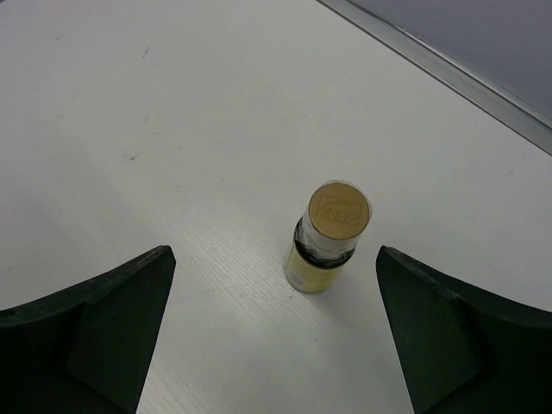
1. distance camera the tan cap seen at (340, 211)
Reply in plain English.
Estimated at 0.152 m.
2. Can I get the width of the tan cap seen at (340, 211)? Reply in plain English.
Roughly 0.027 m.
